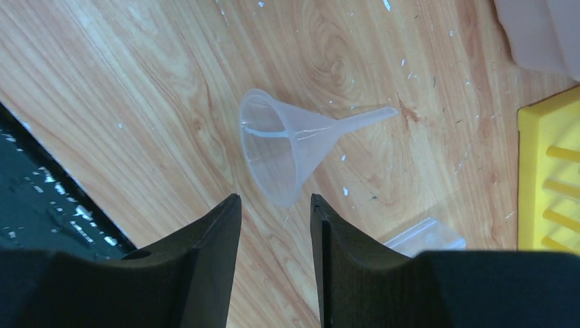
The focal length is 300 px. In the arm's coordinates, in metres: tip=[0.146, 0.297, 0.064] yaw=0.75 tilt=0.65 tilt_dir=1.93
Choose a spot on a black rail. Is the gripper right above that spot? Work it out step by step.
Black rail: at (41, 198)
Where the gripper would land: (258, 173)
Offset right in the picture ~ -0.123 m
Offset up in the picture ~ -0.004 m
Picture right, in the arm's axes = (cos(yaw), sin(yaw)) = (cos(0.75), sin(0.75)) = (0.732, 0.682)
Picture up, in the arm's axes = (-sin(yaw), cos(yaw)) = (-0.682, 0.732)
Move = offset right * picture right + offset up * picture up = -0.123 * (0.732, 0.682) + (-0.004) * (-0.682, 0.732) = (-0.087, -0.087) m
Target = tip + move = (0.146, 0.297) + (-0.087, -0.087) = (0.059, 0.210) m
Distance to move = sqrt((-0.087)**2 + (-0.087)**2) = 0.123 m
Lined up (within 0.02 m)? 0.123 >= 0.02, so no
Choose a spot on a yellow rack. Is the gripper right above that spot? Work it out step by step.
Yellow rack: at (547, 178)
Where the gripper would land: (258, 173)
Offset right in the picture ~ 0.246 m
Offset up in the picture ~ -0.021 m
Picture right, in the arm's axes = (cos(yaw), sin(yaw)) = (cos(0.75), sin(0.75)) = (0.732, 0.682)
Picture up, in the arm's axes = (-sin(yaw), cos(yaw)) = (-0.682, 0.732)
Move = offset right * picture right + offset up * picture up = 0.246 * (0.732, 0.682) + (-0.021) * (-0.682, 0.732) = (0.194, 0.152) m
Target = tip + move = (0.146, 0.297) + (0.194, 0.152) = (0.340, 0.449) m
Distance to move = sqrt(0.194**2 + 0.152**2) = 0.246 m
Lined up (within 0.02 m)? 0.246 >= 0.02, so no
